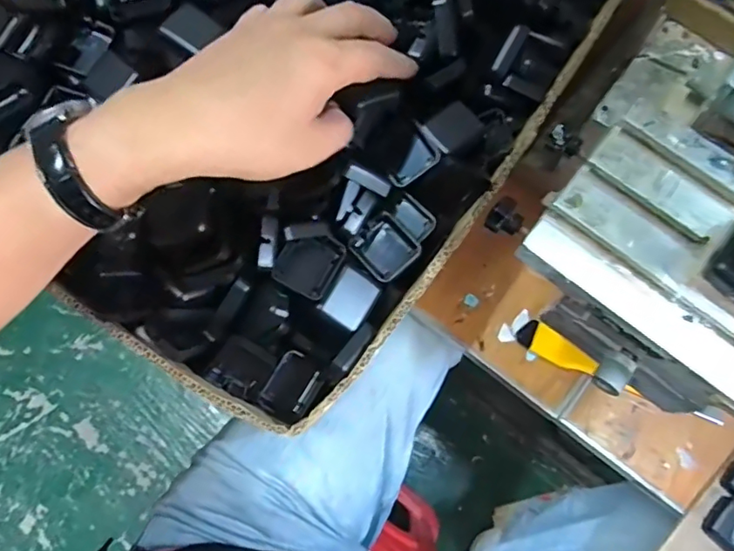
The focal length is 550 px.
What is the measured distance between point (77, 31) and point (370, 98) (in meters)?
0.247

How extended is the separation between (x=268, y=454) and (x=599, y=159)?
1.237 ft

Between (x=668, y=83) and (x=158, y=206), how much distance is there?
0.386 m

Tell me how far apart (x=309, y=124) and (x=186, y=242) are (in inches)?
4.81

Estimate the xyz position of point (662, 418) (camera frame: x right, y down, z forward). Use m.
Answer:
(0.263, 0.127, 0.487)

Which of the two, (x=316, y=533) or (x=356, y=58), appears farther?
(x=316, y=533)

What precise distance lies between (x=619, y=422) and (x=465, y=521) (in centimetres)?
69.5

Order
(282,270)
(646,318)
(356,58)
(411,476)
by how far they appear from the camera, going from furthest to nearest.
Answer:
(411,476) > (282,270) > (356,58) > (646,318)

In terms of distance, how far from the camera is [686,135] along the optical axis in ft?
1.035

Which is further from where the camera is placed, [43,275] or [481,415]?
[481,415]

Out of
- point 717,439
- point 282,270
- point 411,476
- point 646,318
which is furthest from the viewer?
point 411,476

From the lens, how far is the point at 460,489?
1.101 meters

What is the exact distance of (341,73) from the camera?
32.1 centimetres

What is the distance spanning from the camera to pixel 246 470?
1.651 feet

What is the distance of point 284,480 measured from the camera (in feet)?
1.646

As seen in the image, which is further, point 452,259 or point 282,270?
point 452,259

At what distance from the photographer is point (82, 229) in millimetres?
317

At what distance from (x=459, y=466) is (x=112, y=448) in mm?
710

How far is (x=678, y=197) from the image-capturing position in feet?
0.997

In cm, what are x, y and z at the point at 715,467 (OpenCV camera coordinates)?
(30.2, 16.7, 47.5)

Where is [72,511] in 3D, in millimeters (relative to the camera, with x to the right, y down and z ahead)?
(-588, 472, 1095)

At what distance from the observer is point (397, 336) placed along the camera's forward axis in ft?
1.737

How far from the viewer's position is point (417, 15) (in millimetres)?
438
